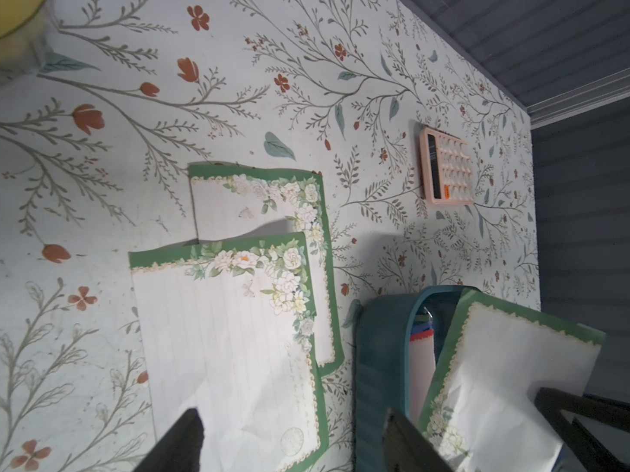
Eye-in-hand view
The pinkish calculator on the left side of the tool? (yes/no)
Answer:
No
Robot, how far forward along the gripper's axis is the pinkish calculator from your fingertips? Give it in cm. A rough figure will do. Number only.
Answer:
31
